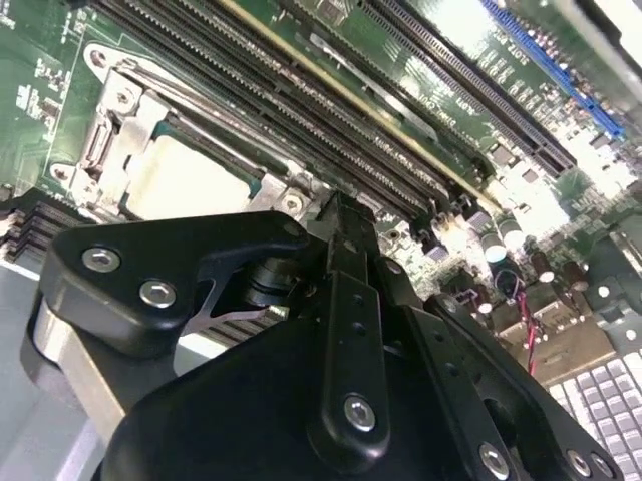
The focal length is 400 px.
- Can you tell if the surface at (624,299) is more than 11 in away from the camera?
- no
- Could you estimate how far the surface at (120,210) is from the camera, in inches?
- 6.6 in
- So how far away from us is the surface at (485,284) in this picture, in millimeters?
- 183 mm
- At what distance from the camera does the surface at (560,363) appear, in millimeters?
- 169 mm
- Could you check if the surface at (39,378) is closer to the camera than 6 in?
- yes
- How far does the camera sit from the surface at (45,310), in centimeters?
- 7.2 cm
